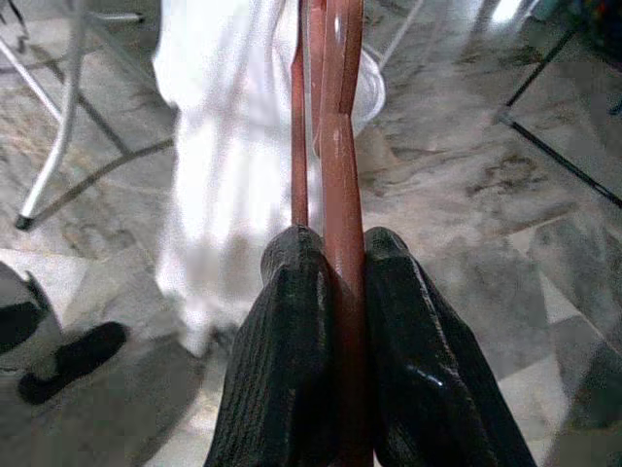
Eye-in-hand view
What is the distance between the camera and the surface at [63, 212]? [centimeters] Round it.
Roughly 86 centimeters from the viewpoint.
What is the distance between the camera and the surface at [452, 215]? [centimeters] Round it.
Roughly 100 centimeters from the viewpoint.
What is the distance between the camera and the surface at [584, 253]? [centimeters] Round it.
Roughly 100 centimeters from the viewpoint.
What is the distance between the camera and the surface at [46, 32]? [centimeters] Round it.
Roughly 110 centimeters from the viewpoint.
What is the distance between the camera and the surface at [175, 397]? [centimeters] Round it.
Roughly 72 centimeters from the viewpoint.
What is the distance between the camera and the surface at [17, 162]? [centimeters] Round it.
Roughly 90 centimeters from the viewpoint.
